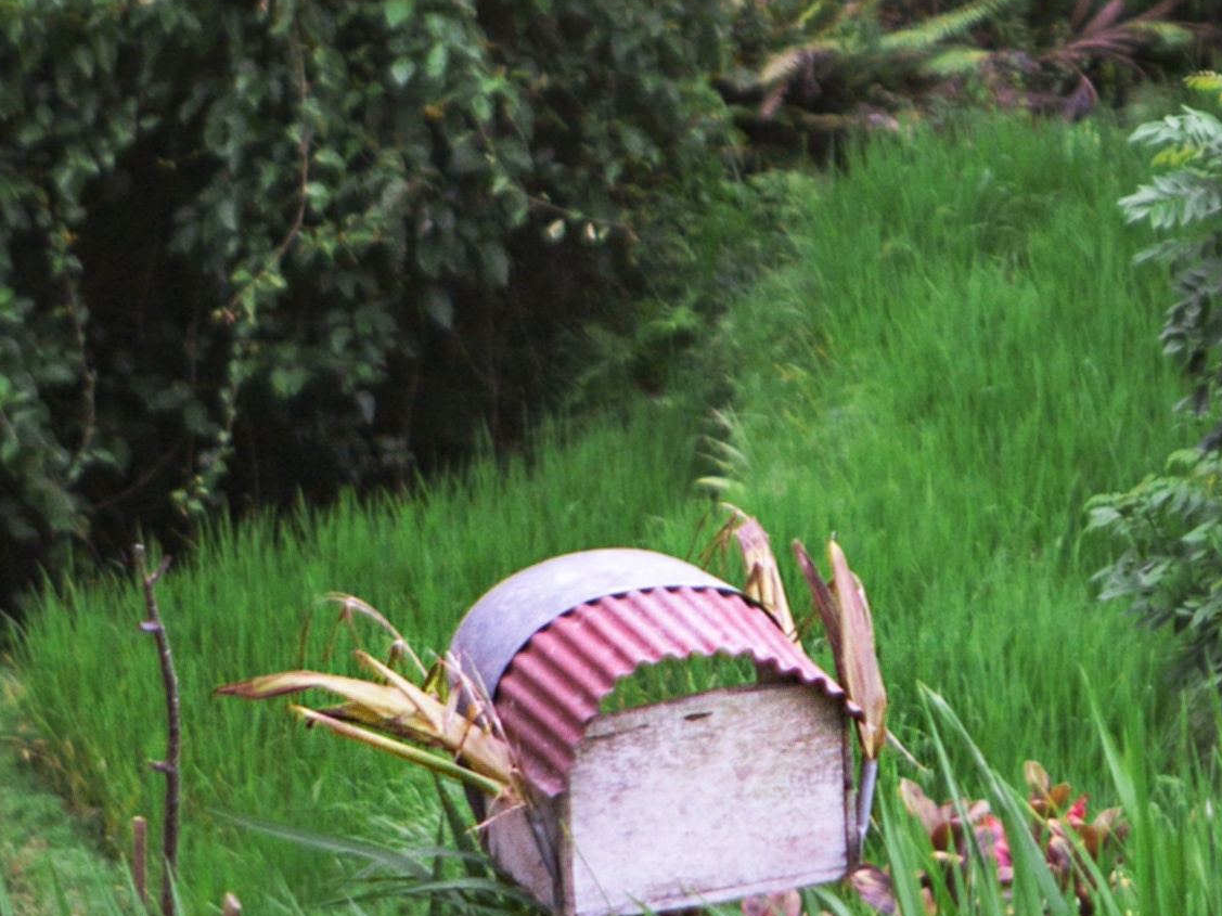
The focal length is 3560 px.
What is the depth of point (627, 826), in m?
4.068
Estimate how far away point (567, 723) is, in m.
4.026
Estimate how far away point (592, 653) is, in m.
4.067
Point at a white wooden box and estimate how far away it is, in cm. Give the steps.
Position in the image: (687, 804)
Endpoints: (501, 866), (848, 760)
Size in the image = sqrt((848 - 501)**2 + (866 - 760)**2) = 363 px
Actual size ~ 41.9 cm
Distance = focal length * actual size / size in the image = 3560 * 41.9 / 363 = 410.9 cm
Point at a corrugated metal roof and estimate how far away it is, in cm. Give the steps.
Position in the image: (619, 650)
Endpoints: (499, 709), (770, 616)
Size in the image = sqrt((770 - 499)**2 + (709 - 616)**2) = 287 px
Actual size ~ 32.9 cm
Distance = focal length * actual size / size in the image = 3560 * 32.9 / 287 = 408.1 cm
